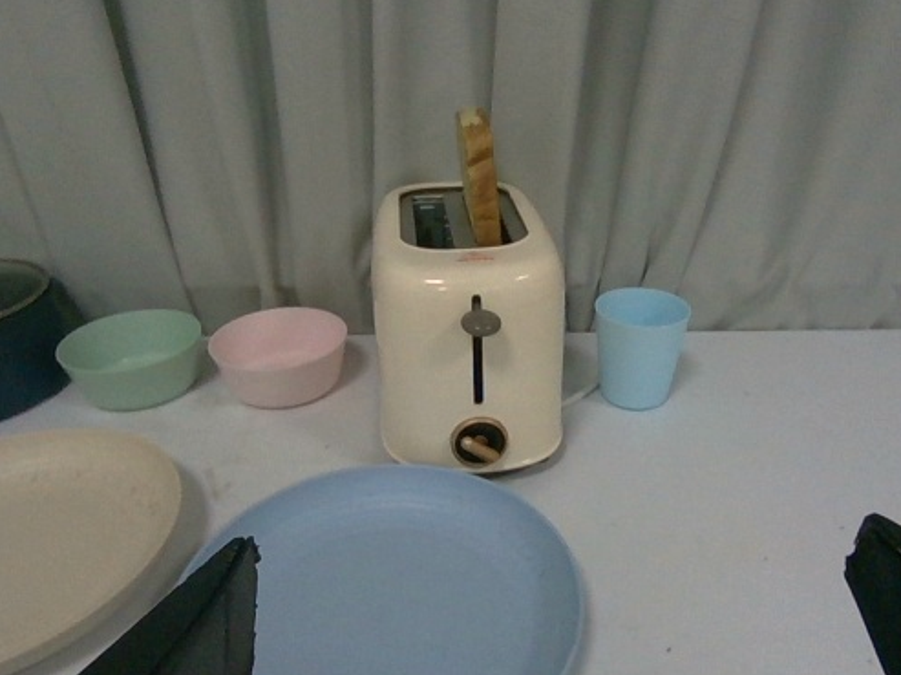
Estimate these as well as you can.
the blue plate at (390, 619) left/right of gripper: left
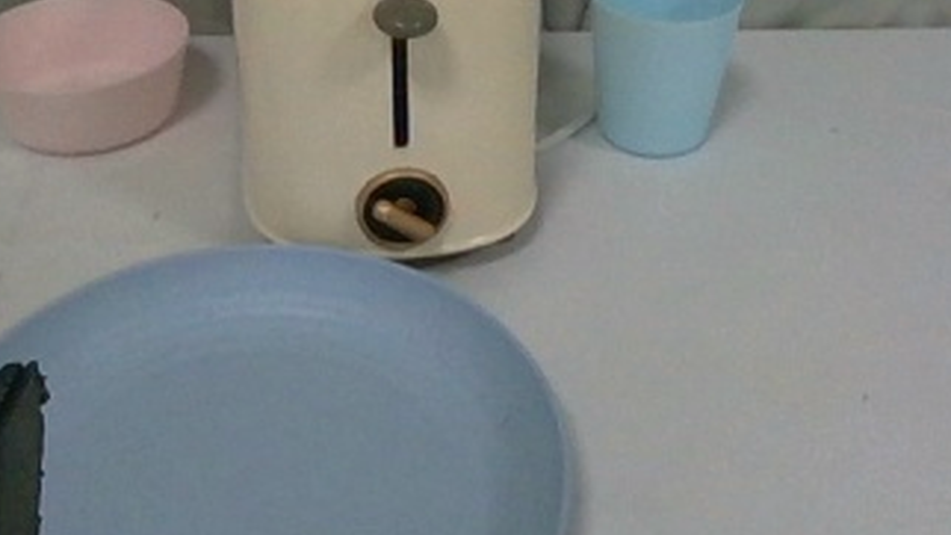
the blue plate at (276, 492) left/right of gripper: left
